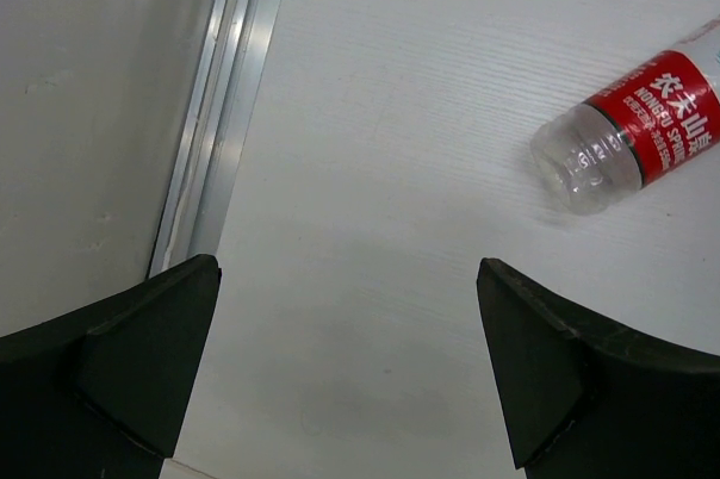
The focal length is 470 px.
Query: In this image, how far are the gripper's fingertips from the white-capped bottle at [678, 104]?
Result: About 21.0 centimeters straight-line.
